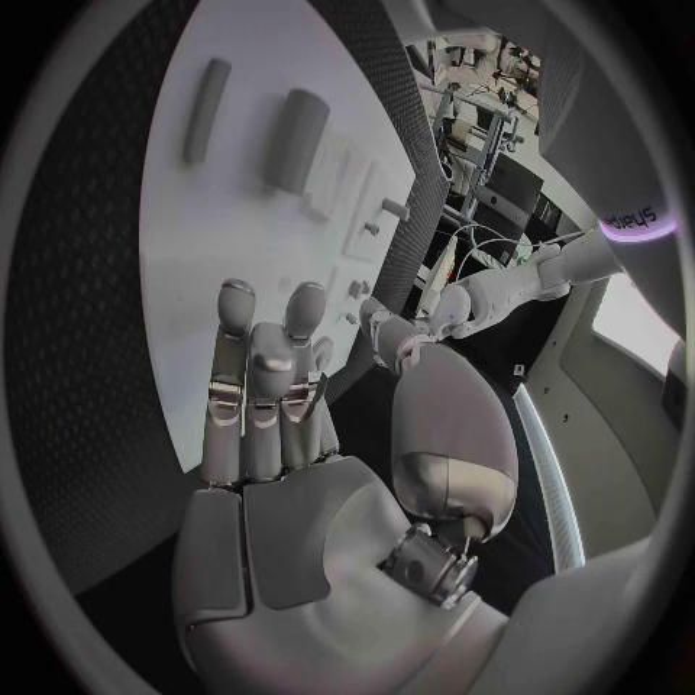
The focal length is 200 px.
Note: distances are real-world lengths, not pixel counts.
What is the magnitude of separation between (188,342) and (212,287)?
41 mm

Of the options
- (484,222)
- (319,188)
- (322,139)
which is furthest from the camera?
(484,222)

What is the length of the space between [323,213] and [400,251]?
0.30 meters

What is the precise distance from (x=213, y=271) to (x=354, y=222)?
0.18 meters

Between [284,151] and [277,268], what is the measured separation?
0.09 meters

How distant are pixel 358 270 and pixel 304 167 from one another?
0.583 ft

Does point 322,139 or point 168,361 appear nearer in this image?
point 168,361

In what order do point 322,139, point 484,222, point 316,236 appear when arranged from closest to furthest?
point 322,139 → point 316,236 → point 484,222

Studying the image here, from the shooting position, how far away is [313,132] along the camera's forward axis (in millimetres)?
128

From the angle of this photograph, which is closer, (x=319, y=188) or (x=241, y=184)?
(x=241, y=184)

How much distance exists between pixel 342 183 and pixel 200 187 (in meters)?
0.15

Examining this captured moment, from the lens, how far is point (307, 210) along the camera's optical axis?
6.80 inches

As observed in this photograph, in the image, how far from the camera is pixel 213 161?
8.6 cm

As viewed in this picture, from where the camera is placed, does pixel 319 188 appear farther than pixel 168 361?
Yes

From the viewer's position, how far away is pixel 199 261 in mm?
111

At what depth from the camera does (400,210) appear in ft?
0.80

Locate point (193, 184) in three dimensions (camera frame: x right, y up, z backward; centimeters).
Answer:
(-9.4, 8.1, -8.4)

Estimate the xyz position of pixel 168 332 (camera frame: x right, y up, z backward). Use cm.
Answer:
(-12.8, 0.8, -10.8)

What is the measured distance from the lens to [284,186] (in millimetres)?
139

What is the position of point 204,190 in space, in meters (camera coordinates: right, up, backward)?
(-0.090, 0.082, -0.092)

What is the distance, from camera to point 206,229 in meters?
0.11

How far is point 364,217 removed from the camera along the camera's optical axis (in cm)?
24.2

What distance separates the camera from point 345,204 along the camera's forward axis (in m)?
0.21
